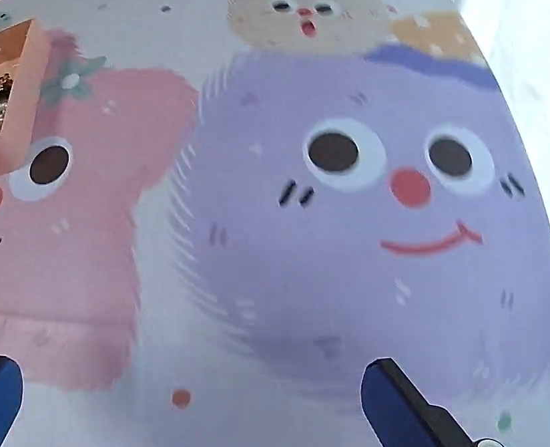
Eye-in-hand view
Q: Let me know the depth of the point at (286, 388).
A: 261 mm
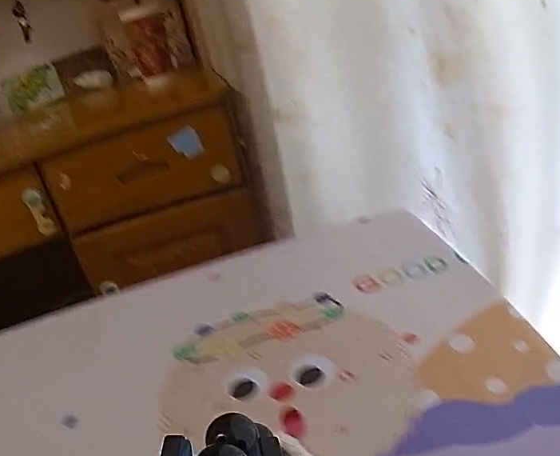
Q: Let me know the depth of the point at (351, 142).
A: 519 mm
